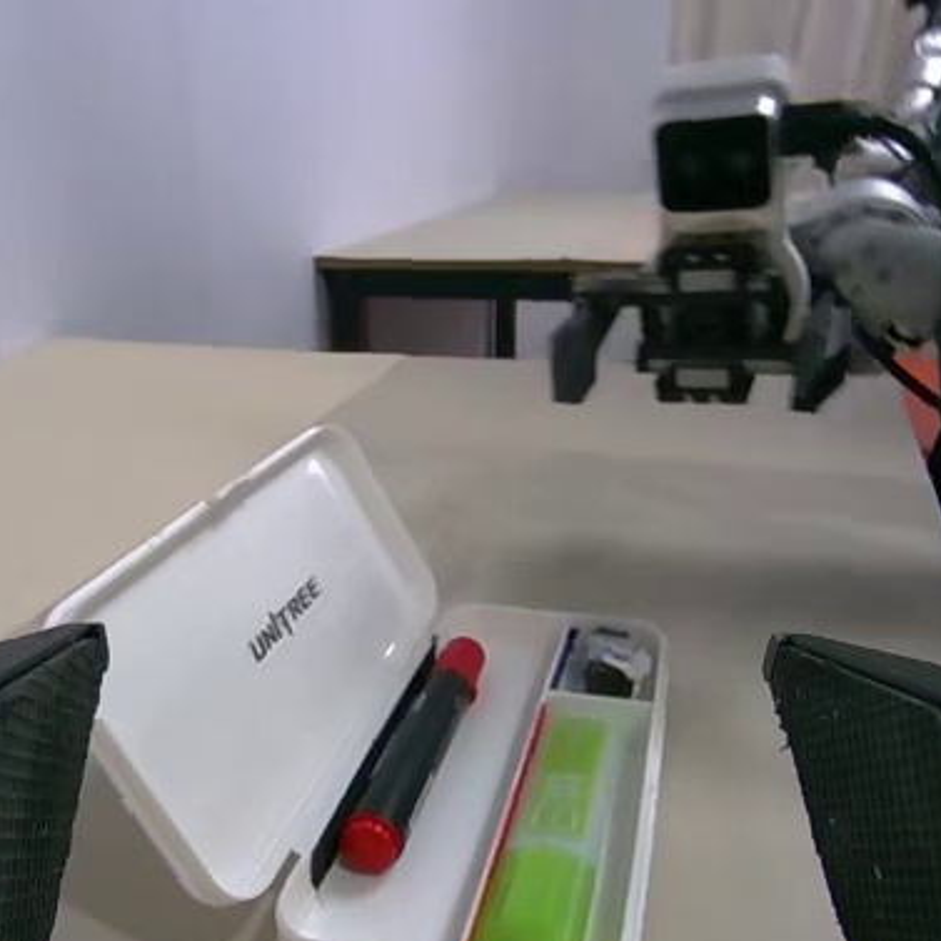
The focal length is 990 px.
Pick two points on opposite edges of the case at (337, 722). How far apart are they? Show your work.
Real size ≈ 15.8 cm
Edges: (102, 573), (642, 915)
Apparent size = sqrt((642 - 102)^2 + (915 - 573)^2) = 639 px
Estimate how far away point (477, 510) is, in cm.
52.1
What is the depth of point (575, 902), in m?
0.249
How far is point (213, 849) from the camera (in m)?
0.241
